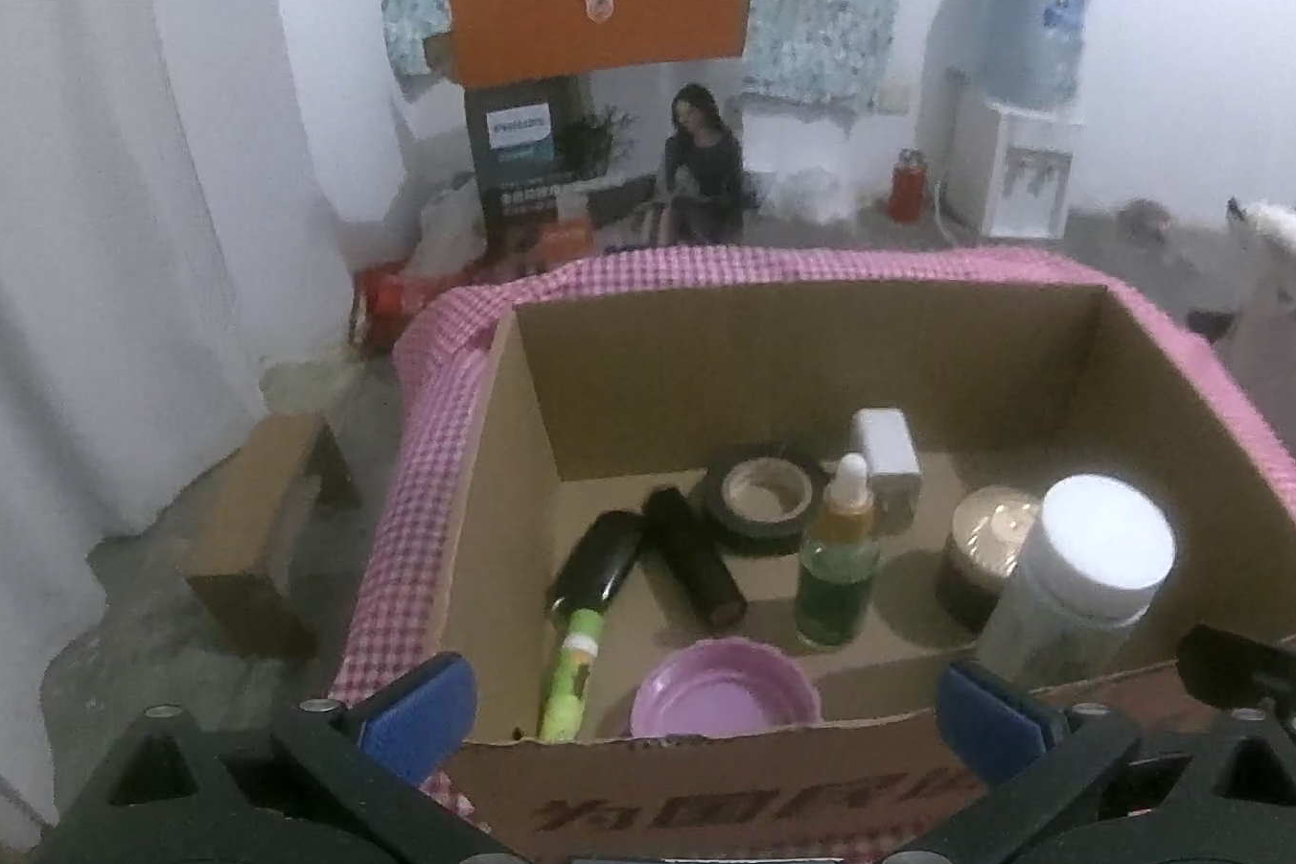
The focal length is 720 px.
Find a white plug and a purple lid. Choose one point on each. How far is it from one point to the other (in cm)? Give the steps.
White plug: pixel (885, 443), depth ≈ 33.0 cm
Purple lid: pixel (721, 700), depth ≈ 27.6 cm
Gap in the image plane ≈ 13.1 cm
Depth gap = 33.0 - 27.6 = 5.4 cm
Distance = sqrt(gap in the image plane^2 + depth gap^2) = sqrt(13.1^2 + 5.4^2) = 14.2 cm
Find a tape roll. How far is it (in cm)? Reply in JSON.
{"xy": [765, 495], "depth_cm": 36.0}
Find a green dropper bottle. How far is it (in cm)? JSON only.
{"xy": [838, 557], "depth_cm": 26.1}
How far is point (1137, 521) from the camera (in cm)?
20.9
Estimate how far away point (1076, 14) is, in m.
1.172
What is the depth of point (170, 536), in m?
0.955
